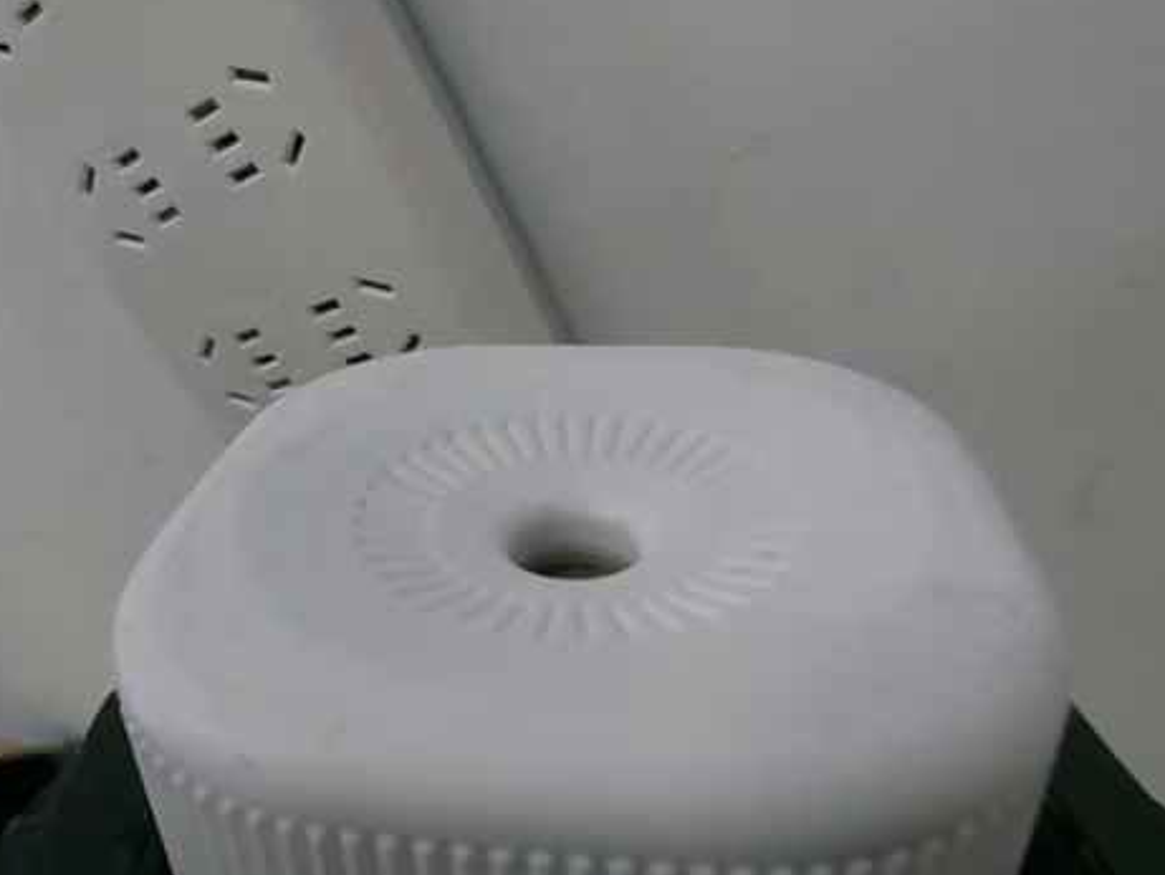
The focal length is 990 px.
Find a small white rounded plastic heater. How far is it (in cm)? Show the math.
Location: (595, 701)
Opposite edges: (137, 752), (1052, 752)
Size in pixels = 1052 - 137 = 915 px
Real size ~ 5.3 cm
Depth = focal length * real size / size in pixels = 990 * 5.3 / 915 = 5.7 cm
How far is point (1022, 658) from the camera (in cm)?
5.6
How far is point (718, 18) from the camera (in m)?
0.168
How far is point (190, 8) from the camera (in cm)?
17.1
